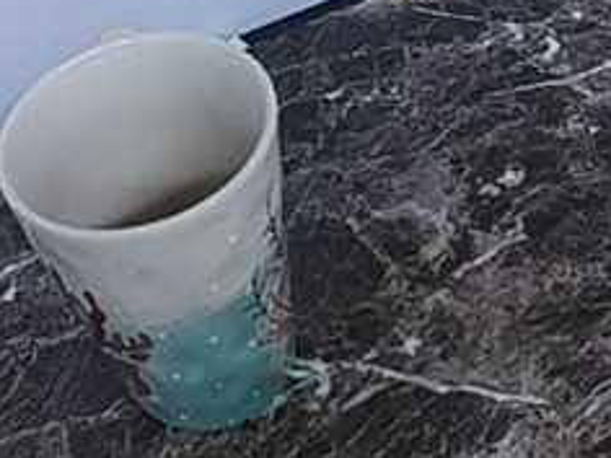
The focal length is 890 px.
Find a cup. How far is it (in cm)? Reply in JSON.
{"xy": [138, 156], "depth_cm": 32.0}
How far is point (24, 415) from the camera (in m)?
0.360
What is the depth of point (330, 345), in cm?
37.9
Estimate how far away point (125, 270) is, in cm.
25.3
